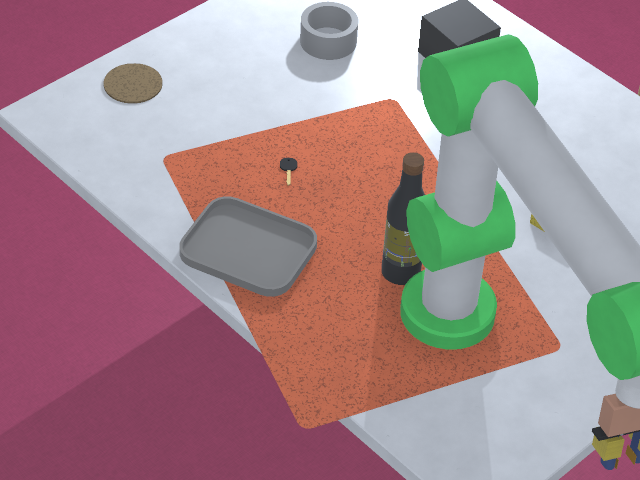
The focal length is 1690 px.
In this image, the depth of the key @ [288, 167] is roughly 9 ft.
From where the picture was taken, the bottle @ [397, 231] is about 8 ft away.
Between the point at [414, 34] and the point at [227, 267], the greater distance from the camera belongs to the point at [414, 34].
